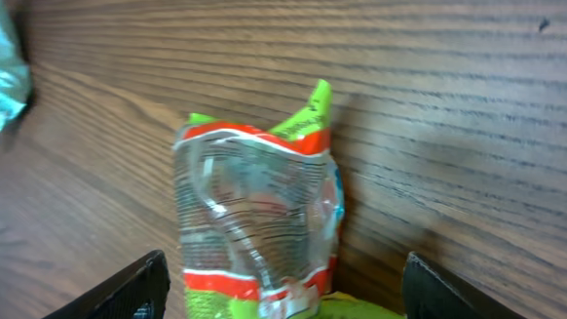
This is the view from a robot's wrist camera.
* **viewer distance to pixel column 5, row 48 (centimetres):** 28.1
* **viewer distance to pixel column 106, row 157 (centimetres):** 24.7
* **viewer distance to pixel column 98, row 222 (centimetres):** 24.9
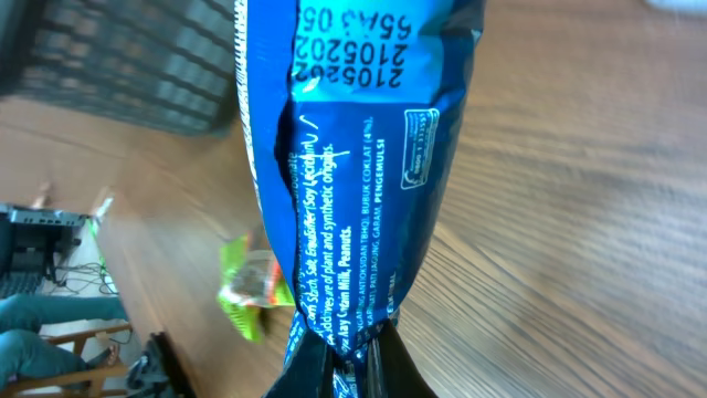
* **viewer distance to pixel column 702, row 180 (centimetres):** 22.7
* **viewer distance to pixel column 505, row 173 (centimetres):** 30.0
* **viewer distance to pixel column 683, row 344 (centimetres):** 21.7
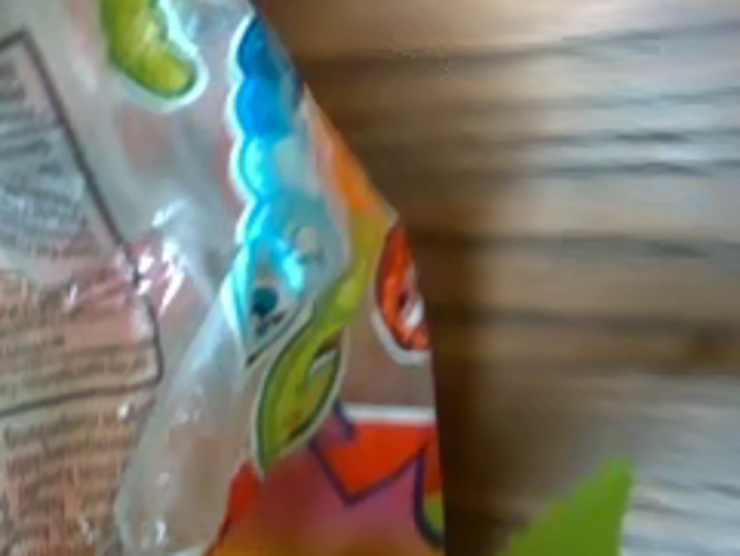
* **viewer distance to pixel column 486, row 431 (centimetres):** 13.6
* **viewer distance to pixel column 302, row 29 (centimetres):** 13.4
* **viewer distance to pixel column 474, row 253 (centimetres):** 13.2
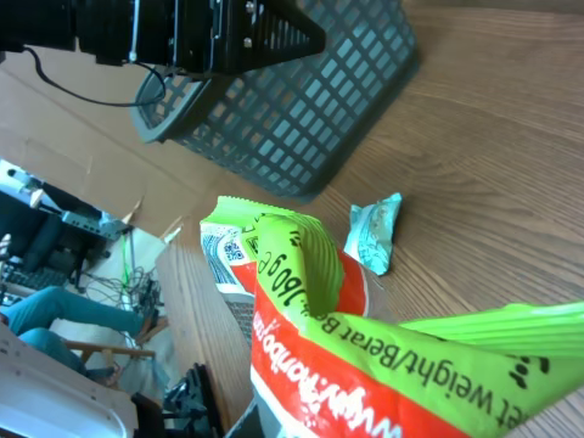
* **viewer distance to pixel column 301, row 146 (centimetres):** 60.1
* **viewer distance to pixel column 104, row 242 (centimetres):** 399.6
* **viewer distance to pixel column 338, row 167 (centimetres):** 66.4
